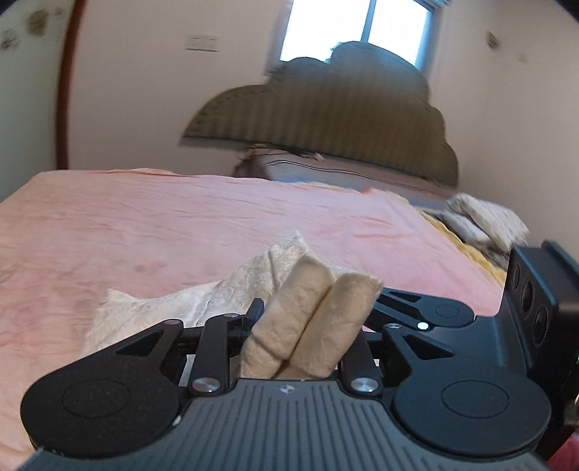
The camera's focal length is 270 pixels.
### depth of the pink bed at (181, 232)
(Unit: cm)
Roughly 48 cm.

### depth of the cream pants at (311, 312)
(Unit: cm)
About 8 cm from the camera.

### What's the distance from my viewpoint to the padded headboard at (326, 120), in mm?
About 1449 mm.

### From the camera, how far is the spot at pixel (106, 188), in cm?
About 54 cm from the camera.

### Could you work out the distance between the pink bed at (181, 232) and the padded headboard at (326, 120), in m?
Close to 1.27 m.

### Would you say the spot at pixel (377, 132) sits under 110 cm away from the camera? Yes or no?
no

